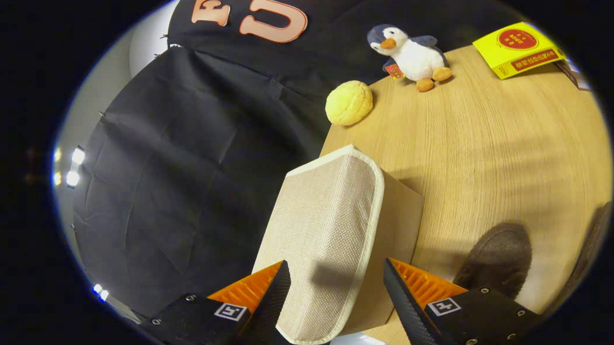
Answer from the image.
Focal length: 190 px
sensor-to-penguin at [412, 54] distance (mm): 309
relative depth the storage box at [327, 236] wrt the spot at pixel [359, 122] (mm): -395
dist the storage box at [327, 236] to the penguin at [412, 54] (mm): 460
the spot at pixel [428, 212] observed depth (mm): 248
